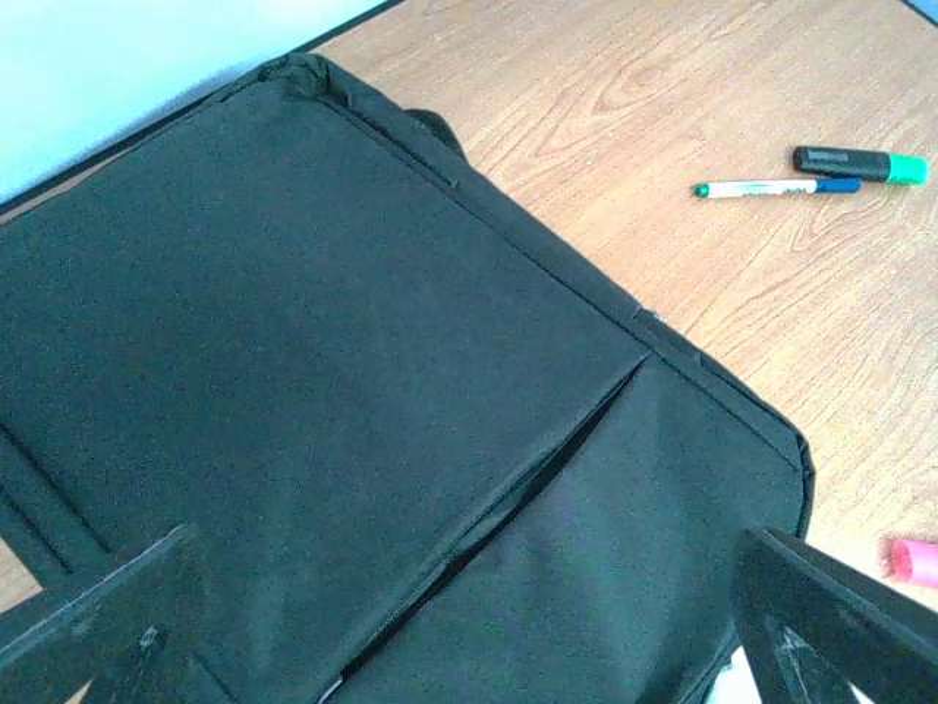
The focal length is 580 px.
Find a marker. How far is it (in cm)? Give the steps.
Position in the image: (815, 160)
Edge pixels: (793, 156), (926, 172)
Size in the image = √((926 − 793)² + (172 − 156)²) = 134 px
Real size ≈ 11.0 cm
Distance = focal length × real size / size in the image = 580 × 11.0 / 134 = 47.6 cm
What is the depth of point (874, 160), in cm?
46.8
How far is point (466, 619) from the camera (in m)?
0.242
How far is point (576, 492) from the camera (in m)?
0.253
